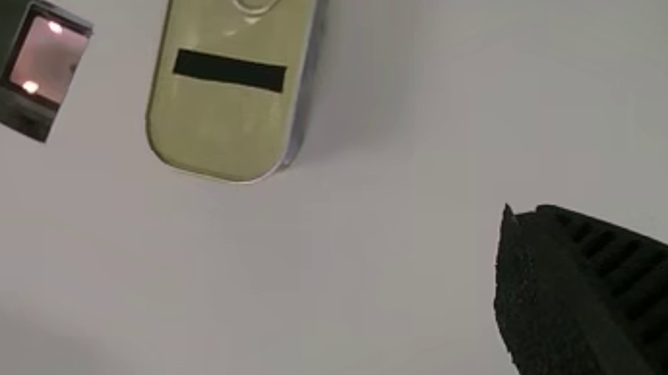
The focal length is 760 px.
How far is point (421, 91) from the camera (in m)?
0.323
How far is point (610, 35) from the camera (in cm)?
31.1
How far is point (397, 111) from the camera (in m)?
0.325
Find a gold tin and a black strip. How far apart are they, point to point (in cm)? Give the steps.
Gold tin: at (241, 37), depth ≈ 28.5 cm
Black strip: at (194, 64), depth ≈ 28.7 cm
Offset across the image ≈ 2.0 cm
Depth offset = 28.7 - 28.5 = 0.2 cm
Straight-line distance = √(offset across the image² + depth offset²) = √(2.0² + 0.2²) = 2.0 cm
